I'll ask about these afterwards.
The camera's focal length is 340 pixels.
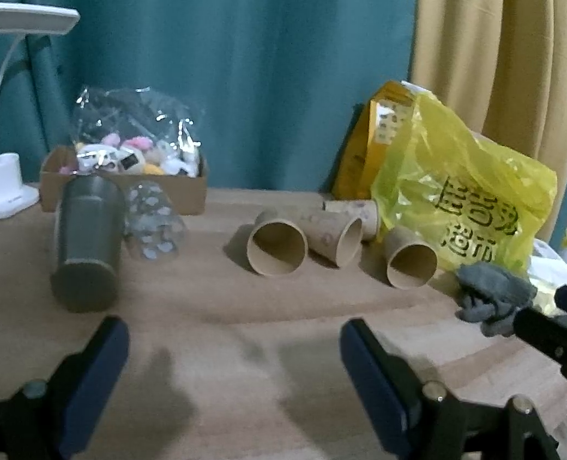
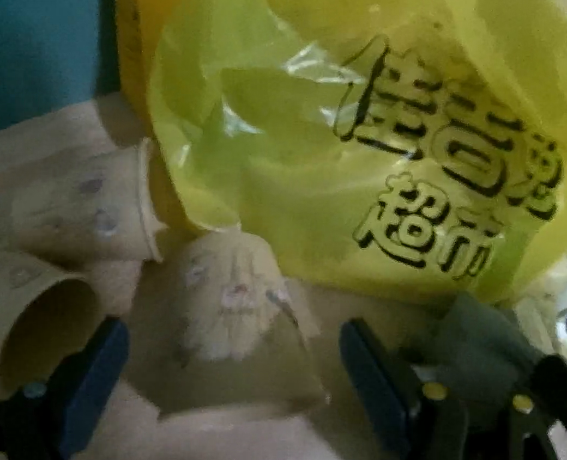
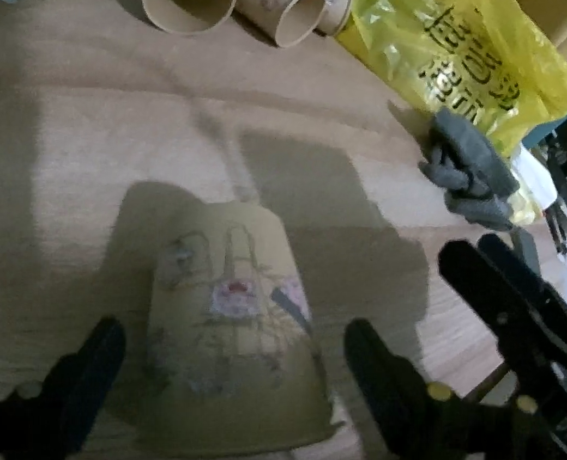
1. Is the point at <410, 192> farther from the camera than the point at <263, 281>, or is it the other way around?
point at <410, 192>
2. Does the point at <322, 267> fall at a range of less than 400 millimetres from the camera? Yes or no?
yes
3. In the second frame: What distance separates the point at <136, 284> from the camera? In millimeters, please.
180
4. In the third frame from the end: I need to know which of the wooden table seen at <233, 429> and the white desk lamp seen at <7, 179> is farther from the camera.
white desk lamp
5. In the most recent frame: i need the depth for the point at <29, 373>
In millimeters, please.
96
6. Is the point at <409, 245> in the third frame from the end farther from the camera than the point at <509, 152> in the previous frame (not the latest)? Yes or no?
yes
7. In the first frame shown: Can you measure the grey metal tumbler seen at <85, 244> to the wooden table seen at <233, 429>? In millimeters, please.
204
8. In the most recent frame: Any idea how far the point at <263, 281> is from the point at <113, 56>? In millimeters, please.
186
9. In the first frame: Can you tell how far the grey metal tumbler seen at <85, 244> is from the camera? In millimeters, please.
263
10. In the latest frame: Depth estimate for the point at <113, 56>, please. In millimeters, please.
182
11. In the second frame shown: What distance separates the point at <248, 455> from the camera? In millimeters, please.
140
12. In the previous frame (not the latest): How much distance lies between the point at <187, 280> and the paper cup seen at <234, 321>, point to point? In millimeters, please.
31
